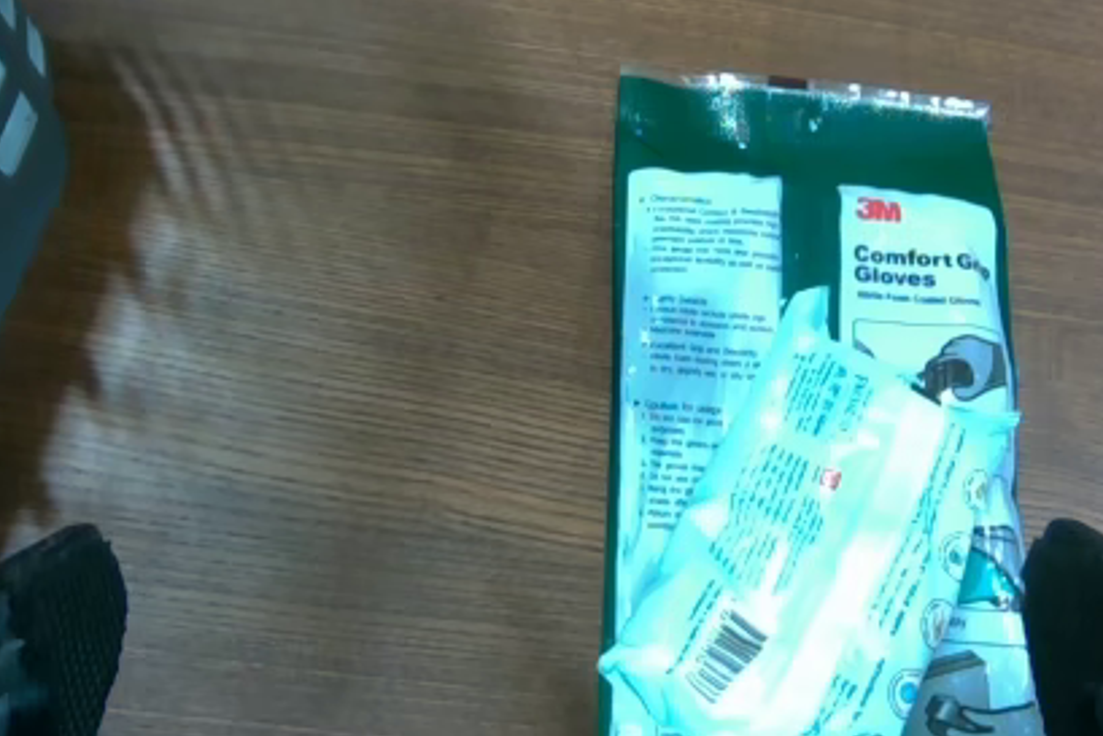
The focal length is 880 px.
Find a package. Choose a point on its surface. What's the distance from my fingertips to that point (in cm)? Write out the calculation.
Where the fingertips would meet: pixel (571, 574), depth: about 9.5 cm
Package: pixel (796, 599), depth: about 22.7 cm
Ahead = object depth - fingertip depth = 22.7 - 9.5 = 13.2 cm
Right of the fingertips: about 5.7 cm
Down from the fingertips: about 5.3 cm
Total distance = sqrt(ahead^2 + right^2 + down^2) = sqrt(13.2^2 + 5.7^2 + 5.3^2) = 15.3 cm
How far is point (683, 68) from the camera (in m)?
0.321
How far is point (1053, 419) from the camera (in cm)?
29.2
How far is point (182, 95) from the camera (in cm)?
29.6
